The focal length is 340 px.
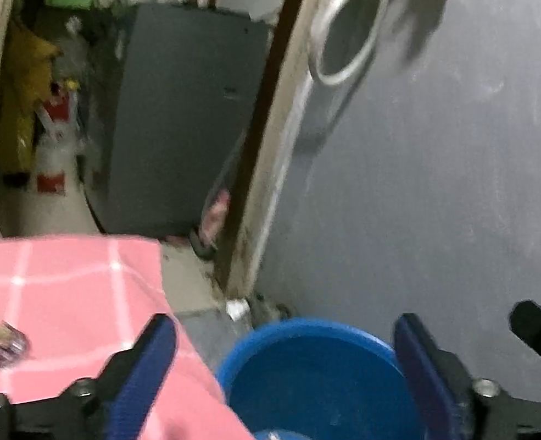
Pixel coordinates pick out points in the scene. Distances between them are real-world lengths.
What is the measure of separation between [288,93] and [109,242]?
24.74 inches

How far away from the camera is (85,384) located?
7.1 cm

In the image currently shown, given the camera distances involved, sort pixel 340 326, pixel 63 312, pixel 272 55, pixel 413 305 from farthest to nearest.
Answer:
1. pixel 272 55
2. pixel 413 305
3. pixel 340 326
4. pixel 63 312

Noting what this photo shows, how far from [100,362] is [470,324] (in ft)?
2.141

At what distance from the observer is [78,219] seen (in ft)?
4.064

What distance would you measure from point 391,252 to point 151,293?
584 millimetres

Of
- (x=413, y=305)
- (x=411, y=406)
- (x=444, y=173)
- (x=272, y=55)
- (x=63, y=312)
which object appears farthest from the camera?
(x=272, y=55)

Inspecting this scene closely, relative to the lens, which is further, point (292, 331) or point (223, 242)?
point (223, 242)

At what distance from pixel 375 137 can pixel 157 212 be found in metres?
0.795

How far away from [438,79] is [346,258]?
49.5cm

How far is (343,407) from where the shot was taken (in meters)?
0.466

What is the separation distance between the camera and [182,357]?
240 mm

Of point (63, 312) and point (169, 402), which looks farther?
point (63, 312)

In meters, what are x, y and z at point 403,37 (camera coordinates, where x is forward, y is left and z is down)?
(0.663, -0.307, -0.430)

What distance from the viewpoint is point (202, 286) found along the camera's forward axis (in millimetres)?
1116

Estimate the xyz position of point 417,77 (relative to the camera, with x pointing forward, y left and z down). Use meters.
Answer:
(0.650, -0.324, -0.318)

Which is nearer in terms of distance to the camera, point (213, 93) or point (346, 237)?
point (346, 237)

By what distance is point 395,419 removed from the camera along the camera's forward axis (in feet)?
1.264

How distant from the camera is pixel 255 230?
975 mm

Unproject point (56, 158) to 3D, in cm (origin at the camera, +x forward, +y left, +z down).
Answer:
(129.5, 97.9, -28.7)

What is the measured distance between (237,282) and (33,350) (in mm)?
864

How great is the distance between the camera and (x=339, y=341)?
43.0 centimetres

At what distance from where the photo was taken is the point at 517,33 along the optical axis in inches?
17.49
